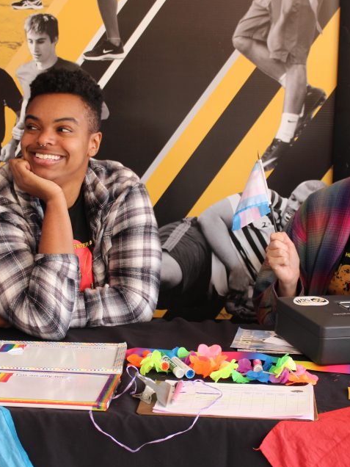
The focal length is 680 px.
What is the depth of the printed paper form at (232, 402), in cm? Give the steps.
Edge pixels: (156, 402), (315, 408)
Physical size across the view ≈ 31.8 cm
Size in the image = √((315 − 156)² + (408 − 402)²) = 159 px
Depth = focal length × physical size ÷ size in the image = 680 × 31.8 ÷ 159 = 136.0 cm
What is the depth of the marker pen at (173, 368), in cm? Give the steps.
Edge pixels: (163, 358), (185, 373)
Physical size across the view ≈ 5.8 cm
Size in the image = √((185 − 163)² + (373 − 358)²) = 27 px
Depth = focal length × physical size ÷ size in the image = 680 × 5.8 ÷ 27 = 146.1 cm
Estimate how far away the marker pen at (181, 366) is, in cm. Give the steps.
Edge pixels: (170, 358), (193, 377)
Physical size across the view ≈ 6.5 cm
Size in the image = √((193 − 170)² + (377 − 358)²) = 30 px
Depth = focal length × physical size ÷ size in the image = 680 × 6.5 ÷ 30 = 147.3 cm
